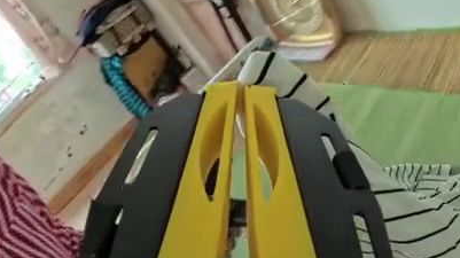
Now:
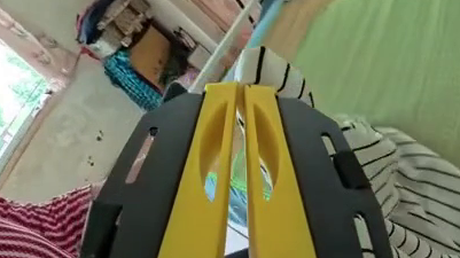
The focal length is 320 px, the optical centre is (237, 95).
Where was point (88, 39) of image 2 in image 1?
[86, 39]
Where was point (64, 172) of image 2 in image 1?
[42, 157]
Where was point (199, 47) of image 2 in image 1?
[194, 69]
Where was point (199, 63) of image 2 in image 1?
[191, 84]
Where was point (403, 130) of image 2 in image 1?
out of view
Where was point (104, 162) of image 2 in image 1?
[83, 155]
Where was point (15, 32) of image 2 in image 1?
[19, 13]
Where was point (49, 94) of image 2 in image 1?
[42, 80]
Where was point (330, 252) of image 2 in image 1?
on the gripper
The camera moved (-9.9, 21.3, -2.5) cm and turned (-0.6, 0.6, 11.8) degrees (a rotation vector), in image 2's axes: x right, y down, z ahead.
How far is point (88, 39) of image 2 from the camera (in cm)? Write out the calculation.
In image 1: (86, 39)
Lens distortion: too large to triangulate
Depth by eye ~ 208.1 cm
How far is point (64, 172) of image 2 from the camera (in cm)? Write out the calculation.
In image 1: (42, 157)
Lens distortion: too large to triangulate
Depth by eye ~ 263.9 cm
